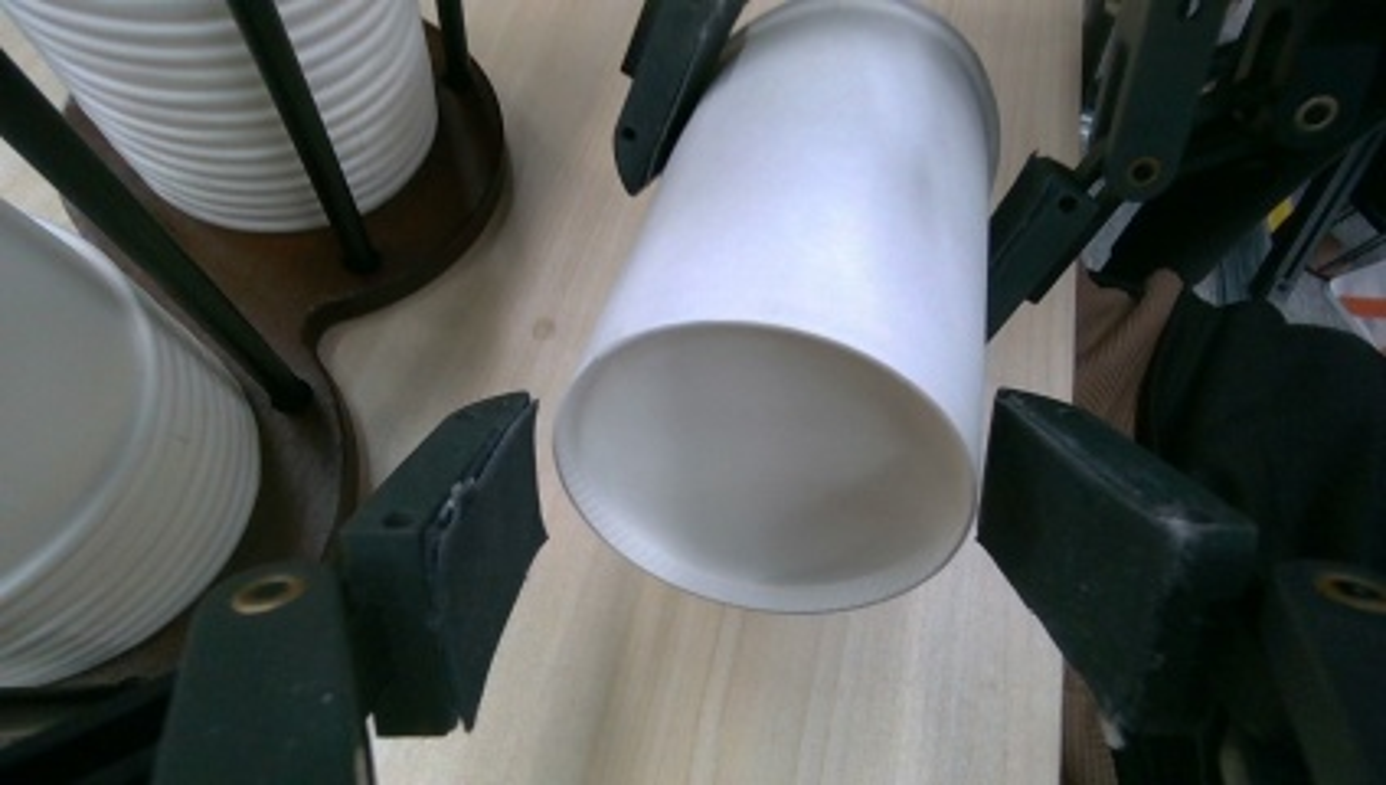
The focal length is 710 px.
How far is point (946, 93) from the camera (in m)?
0.116
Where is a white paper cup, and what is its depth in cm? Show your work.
Position in the image: (825, 204)
Opposite edges: (612, 294), (981, 313)
Size in pixels = √((981 − 612)² + (313 − 294)²) = 369 px
Physical size ≈ 4.9 cm
Depth = focal length × physical size / size in pixels = 710 × 4.9 / 369 = 9.4 cm
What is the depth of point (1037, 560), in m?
0.080
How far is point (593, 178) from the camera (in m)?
0.210
